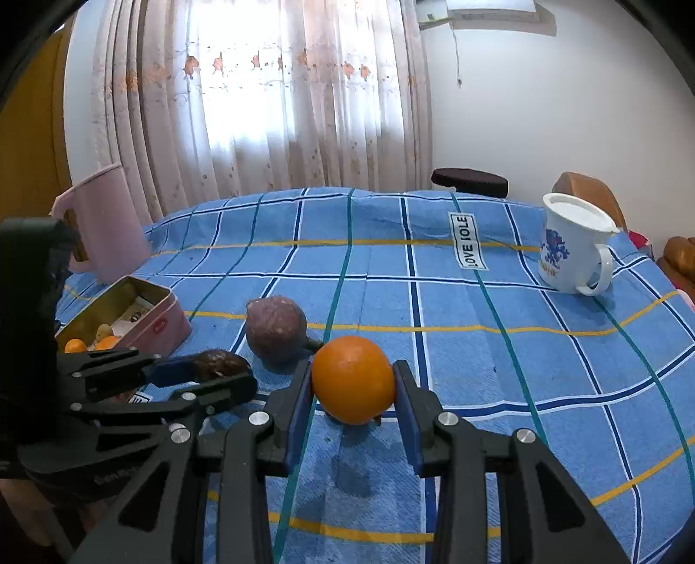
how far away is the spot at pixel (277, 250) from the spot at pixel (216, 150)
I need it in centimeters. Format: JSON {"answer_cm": 96}
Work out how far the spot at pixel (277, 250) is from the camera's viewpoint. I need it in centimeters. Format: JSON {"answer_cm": 36}
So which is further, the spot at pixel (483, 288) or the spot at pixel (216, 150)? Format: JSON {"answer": "spot at pixel (216, 150)"}
